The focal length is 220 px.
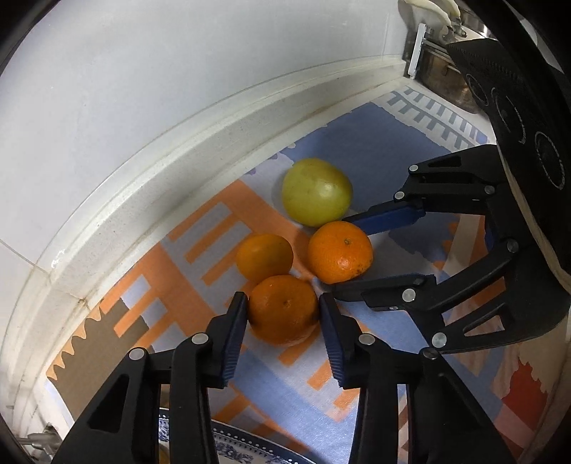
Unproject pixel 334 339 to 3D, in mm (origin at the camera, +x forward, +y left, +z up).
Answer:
(84, -21, -41)

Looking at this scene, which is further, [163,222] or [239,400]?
[163,222]

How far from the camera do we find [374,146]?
0.21 meters

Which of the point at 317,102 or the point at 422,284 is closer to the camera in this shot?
the point at 422,284

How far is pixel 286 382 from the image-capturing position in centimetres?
11.5

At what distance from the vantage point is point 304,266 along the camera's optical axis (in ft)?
0.49

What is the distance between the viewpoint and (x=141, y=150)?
0.13m

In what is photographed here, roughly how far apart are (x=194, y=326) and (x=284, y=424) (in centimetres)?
8.8

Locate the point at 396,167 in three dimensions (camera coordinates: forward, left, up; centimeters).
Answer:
(19.6, -11.7, 7.7)

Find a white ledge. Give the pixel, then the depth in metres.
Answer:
(161, 178), 0.152 metres

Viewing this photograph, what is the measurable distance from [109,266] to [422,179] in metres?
0.26

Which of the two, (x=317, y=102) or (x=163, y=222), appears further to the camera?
(x=317, y=102)

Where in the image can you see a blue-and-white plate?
[250, 446]

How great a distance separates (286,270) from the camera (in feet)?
0.45

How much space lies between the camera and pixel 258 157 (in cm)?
20.2

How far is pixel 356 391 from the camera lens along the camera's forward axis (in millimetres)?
110

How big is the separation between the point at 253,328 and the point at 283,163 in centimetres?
14.6

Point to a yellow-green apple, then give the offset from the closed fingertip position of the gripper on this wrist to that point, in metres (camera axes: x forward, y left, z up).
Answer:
(316, 191), offset (0.002, -0.021, 0.066)

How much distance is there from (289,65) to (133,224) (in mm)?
221

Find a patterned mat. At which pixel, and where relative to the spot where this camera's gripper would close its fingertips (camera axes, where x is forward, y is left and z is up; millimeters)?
[286, 393], offset (-18, -2, -58)

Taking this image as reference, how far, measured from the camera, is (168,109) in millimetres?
128
